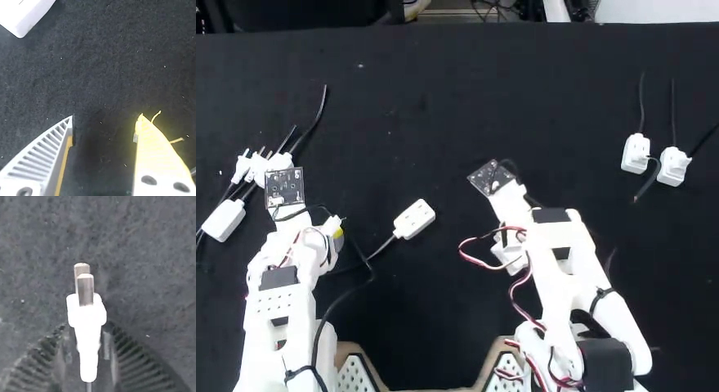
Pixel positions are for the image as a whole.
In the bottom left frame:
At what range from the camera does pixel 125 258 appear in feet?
0.365

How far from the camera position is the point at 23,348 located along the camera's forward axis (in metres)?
0.126

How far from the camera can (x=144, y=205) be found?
0.104 meters

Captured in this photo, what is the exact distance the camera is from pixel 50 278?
4.49 inches

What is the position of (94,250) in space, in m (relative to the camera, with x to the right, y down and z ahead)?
(-0.002, -0.018, 0.110)

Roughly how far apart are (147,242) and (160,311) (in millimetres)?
32

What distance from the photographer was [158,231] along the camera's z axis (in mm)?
108

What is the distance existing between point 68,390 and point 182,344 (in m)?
0.061

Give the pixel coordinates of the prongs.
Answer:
[82,281]

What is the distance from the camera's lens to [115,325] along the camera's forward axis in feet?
0.396

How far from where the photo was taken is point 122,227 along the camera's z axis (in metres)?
0.107

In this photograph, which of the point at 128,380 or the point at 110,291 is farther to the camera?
the point at 110,291

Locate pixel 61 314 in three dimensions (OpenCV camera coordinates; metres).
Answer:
(-0.017, 0.009, 0.120)

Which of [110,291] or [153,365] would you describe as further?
[110,291]

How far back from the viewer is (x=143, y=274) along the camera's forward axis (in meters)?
0.114

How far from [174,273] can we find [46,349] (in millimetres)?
62

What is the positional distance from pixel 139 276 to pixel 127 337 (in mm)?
27
